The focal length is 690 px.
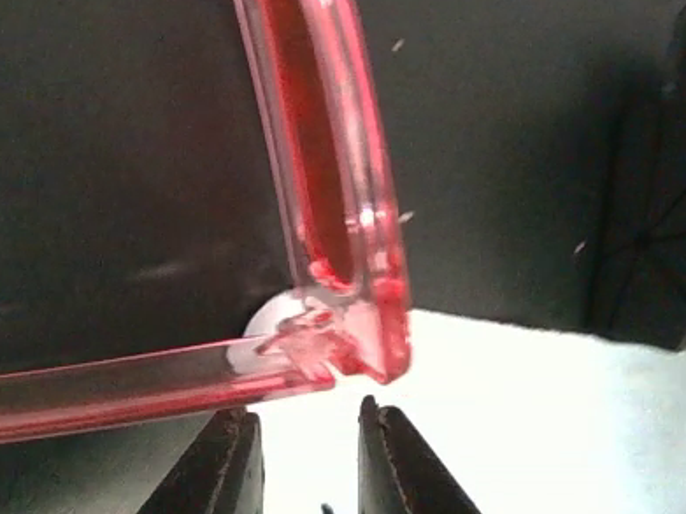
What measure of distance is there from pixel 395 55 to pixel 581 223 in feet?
0.194

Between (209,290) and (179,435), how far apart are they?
0.080 feet

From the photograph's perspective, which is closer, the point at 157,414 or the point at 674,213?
the point at 157,414

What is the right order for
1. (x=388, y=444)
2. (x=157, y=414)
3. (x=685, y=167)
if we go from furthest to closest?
(x=685, y=167)
(x=157, y=414)
(x=388, y=444)

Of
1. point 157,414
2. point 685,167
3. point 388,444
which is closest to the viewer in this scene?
point 388,444

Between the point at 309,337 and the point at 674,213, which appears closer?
the point at 309,337

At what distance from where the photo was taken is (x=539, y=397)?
153 millimetres

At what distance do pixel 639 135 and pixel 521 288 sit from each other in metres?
0.042

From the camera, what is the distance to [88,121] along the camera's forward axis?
10.3cm

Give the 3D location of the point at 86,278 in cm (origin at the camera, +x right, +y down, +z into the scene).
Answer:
(-3.9, 0.3, 10.5)

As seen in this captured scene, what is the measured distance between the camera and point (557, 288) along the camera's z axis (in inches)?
6.02

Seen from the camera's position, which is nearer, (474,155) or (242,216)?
(242,216)

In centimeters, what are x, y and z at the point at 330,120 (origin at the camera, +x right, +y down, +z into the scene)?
(-0.2, -2.2, 10.8)

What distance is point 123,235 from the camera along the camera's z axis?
0.107 meters

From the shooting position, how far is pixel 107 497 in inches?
4.32

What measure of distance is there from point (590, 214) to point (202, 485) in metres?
0.115

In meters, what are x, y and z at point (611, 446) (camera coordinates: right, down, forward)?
(0.062, 0.043, 0.166)

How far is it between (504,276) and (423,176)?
29 millimetres

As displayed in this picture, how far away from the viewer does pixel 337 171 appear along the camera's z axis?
11.0cm

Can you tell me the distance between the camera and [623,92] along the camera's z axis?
15.8 centimetres

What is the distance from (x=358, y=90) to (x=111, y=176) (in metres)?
0.041

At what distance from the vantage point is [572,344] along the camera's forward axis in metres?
0.157

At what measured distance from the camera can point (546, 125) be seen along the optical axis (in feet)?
0.484
